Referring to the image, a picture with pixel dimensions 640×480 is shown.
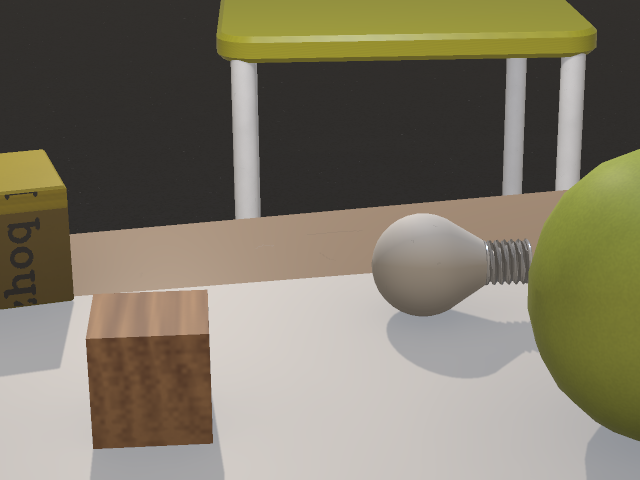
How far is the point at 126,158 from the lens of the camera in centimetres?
286.5

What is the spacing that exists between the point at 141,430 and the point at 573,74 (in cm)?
139.8

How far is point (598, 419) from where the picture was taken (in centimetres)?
36.0

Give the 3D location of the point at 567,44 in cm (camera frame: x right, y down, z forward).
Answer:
(28.0, -22.2, 168.9)

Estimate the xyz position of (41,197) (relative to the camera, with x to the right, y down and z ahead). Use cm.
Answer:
(-8.4, -1.3, 45.1)

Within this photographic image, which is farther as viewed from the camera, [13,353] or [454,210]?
[454,210]

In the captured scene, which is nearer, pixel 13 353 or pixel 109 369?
pixel 109 369

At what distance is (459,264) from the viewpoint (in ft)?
1.43

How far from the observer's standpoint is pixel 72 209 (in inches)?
101.24

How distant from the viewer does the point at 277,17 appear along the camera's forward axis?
1.78 m

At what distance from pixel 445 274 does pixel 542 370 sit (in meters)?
0.04

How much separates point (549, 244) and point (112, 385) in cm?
11.2

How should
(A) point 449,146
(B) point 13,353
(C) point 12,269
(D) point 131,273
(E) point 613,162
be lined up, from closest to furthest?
(E) point 613,162, (B) point 13,353, (C) point 12,269, (D) point 131,273, (A) point 449,146

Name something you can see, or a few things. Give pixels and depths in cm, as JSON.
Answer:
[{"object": "block", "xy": [149, 369], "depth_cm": 36.5}]

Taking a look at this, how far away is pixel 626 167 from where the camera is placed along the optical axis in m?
0.35

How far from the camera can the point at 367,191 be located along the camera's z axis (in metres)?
2.65

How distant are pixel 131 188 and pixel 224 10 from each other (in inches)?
35.54

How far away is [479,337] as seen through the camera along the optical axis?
435mm
